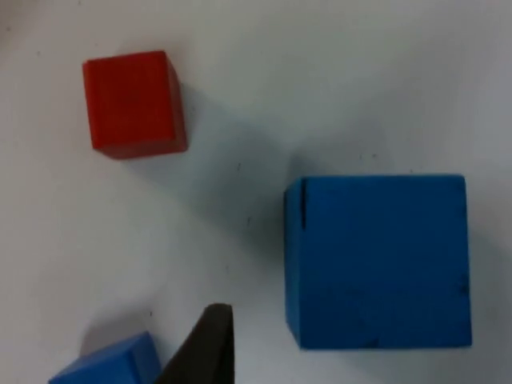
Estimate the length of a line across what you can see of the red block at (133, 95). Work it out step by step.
Actual size ≈ 3.8 cm
Edge pixels: (127, 54), (142, 157)
Size in the image = √((142 − 127)² + (157 − 54)²) = 104 px
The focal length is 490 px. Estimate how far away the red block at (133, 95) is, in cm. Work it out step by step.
Distance from the camera = focal length × actual size ÷ size in the image = 490 × 3.8 ÷ 104 = 17.9 cm
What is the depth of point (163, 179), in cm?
19.4
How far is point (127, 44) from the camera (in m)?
0.198
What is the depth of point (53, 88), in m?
0.195
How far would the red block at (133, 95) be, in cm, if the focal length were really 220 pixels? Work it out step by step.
Distance from the camera = focal length × actual size ÷ size in the image = 220 × 3.8 ÷ 104 = 8.0 cm
